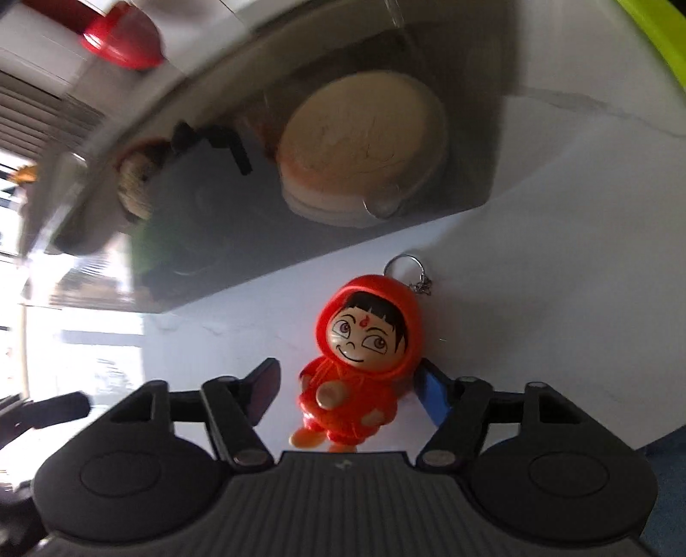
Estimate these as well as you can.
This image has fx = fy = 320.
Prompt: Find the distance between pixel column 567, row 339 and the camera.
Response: 115 millimetres

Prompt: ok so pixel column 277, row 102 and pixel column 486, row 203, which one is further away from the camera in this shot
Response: Pixel column 277, row 102

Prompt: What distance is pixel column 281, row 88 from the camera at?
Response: 200 millimetres

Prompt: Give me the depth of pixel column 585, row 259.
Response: 115 millimetres

